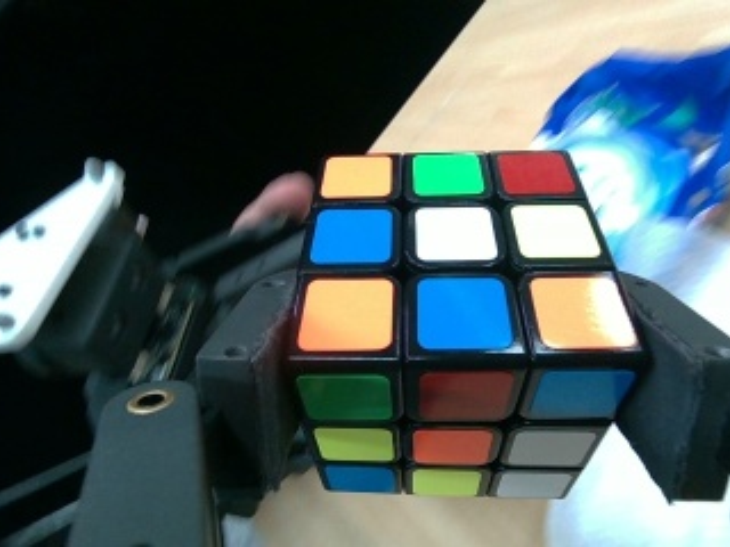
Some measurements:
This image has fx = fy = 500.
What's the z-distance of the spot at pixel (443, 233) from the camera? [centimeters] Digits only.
9.3
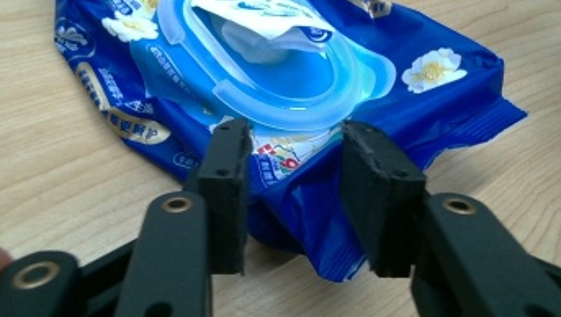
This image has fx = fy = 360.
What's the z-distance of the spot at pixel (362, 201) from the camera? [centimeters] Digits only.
8.7
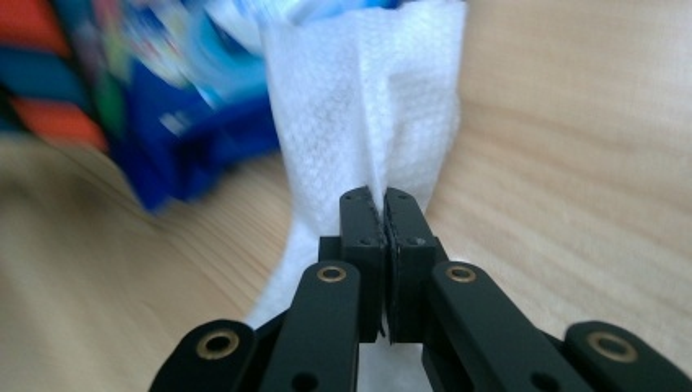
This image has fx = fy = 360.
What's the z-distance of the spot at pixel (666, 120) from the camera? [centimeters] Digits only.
11.9
